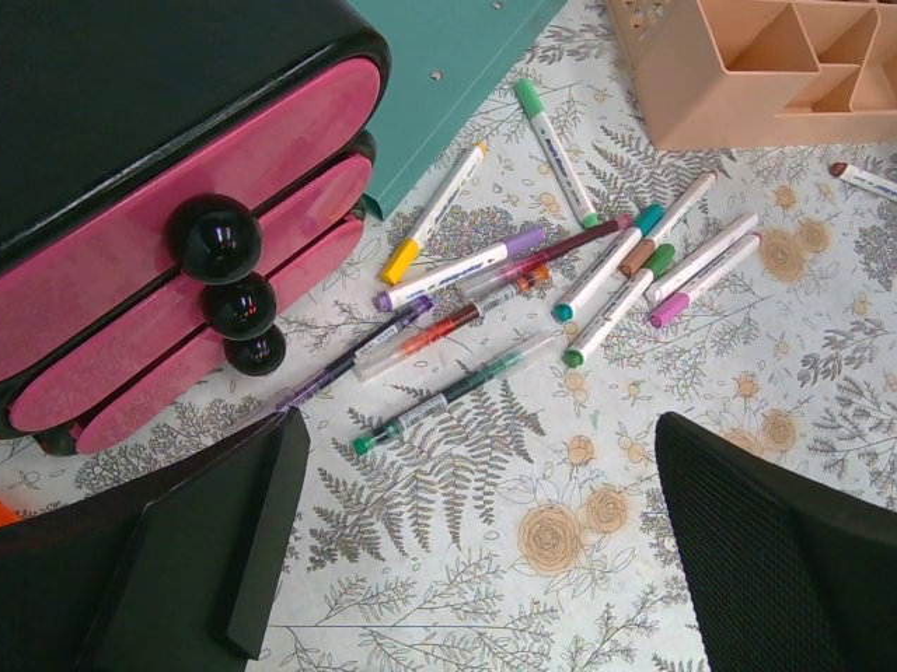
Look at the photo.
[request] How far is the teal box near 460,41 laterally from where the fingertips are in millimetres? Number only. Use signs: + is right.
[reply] -17
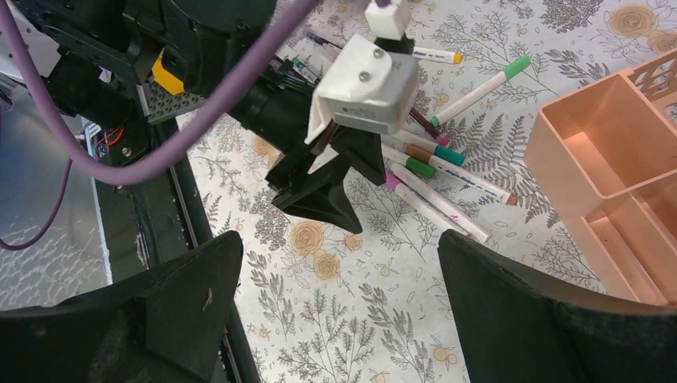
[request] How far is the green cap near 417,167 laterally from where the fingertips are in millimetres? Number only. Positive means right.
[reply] 81
